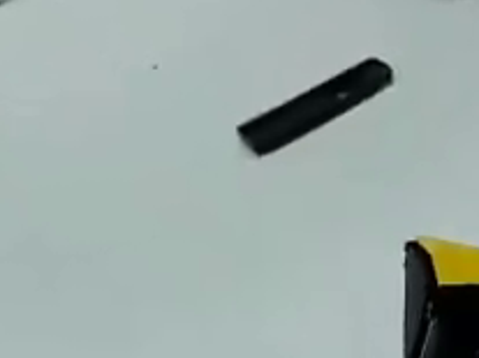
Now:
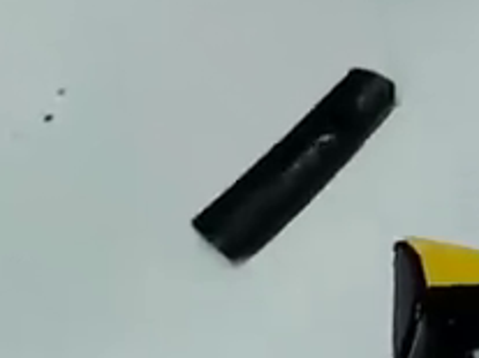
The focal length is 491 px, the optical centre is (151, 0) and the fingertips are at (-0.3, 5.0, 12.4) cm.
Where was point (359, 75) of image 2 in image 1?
[373, 62]
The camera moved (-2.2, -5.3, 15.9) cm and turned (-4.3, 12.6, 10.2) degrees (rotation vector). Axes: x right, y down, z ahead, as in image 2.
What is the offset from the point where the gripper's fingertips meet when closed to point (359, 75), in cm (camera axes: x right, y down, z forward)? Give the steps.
Same point in image 1: (373, 62)
Lens distortion: too large to triangulate
Estimated depth ≈ 29.5 cm
Right of the camera ≈ 13.5 cm
Down from the camera ≈ 4.9 cm
Offset = (right, down, depth) - fingertips = (13.5, 4.9, 29.5) - (-0.3, 5.0, 12.4) = (13.8, -0.1, 17.1) cm
Between the fingers? no
